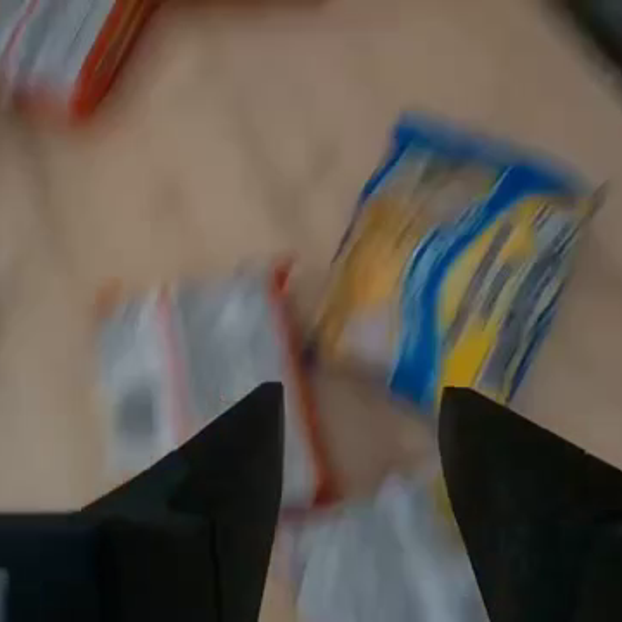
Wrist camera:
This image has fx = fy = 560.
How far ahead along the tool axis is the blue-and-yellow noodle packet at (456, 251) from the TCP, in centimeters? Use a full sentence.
In the pointing direction, the distance still to close between the jaws and the blue-and-yellow noodle packet at (456, 251) is 16.6 centimeters.
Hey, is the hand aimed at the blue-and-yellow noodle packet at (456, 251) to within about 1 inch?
no
